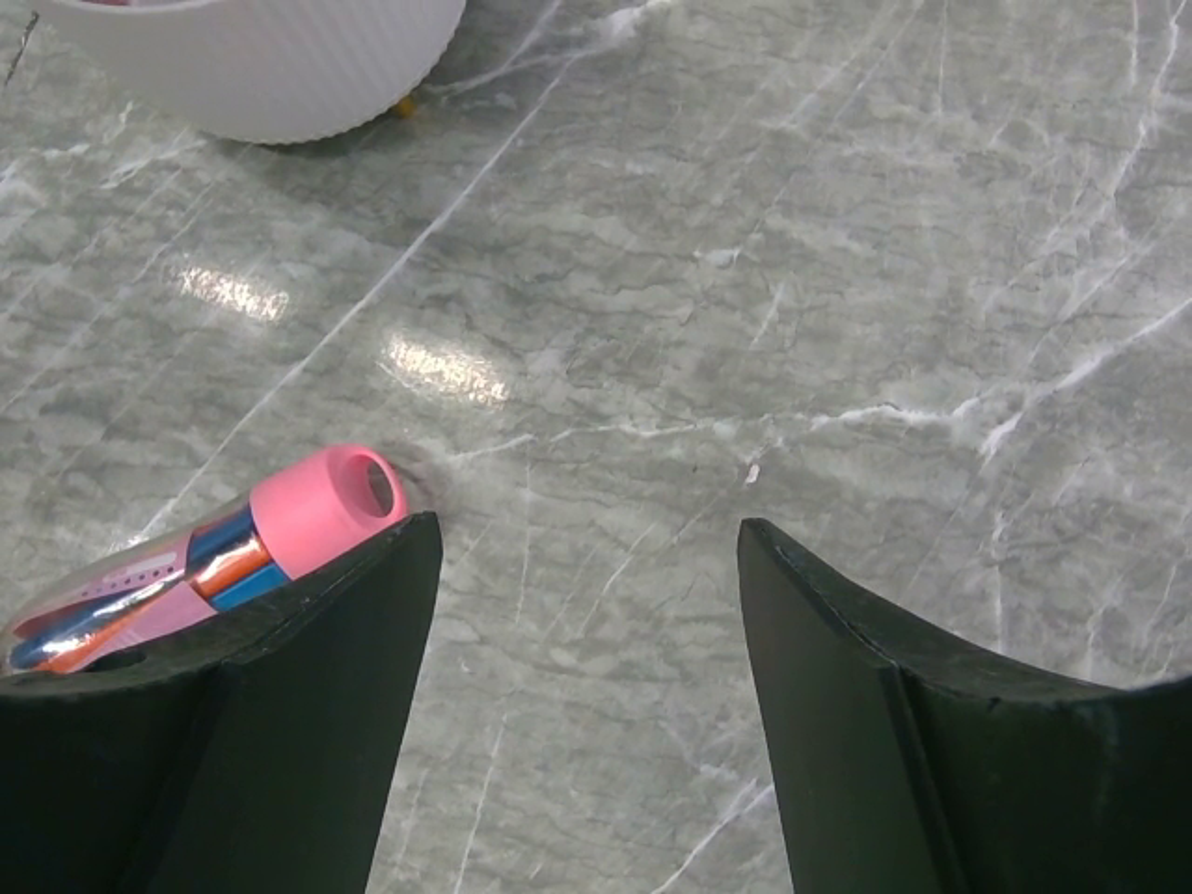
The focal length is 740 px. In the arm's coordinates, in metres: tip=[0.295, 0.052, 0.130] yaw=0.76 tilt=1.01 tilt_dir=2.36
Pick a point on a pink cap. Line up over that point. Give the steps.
Pink cap: at (326, 505)
Going straight down, the gripper lands at: (614, 536)
Gap right in the picture: about -0.090 m
Gap up in the picture: about 0.008 m
Picture right, in the arm's axes = (cos(yaw), sin(yaw)) = (cos(0.76), sin(0.76)) = (0.725, 0.689)
Picture up, in the arm's axes = (-sin(yaw), cos(yaw)) = (-0.689, 0.725)
Move = gap right * picture right + gap up * picture up = -0.090 * (0.725, 0.689) + 0.008 * (-0.689, 0.725) = (-0.071, -0.056) m
Goal = tip + move = (0.295, 0.052) + (-0.071, -0.056) = (0.224, -0.004) m
Length of the move = sqrt((-0.071)^2 + (-0.056)^2) = 0.090 m
Lined up to begin with (within 0.02 m)? 0.090 >= 0.02, so no
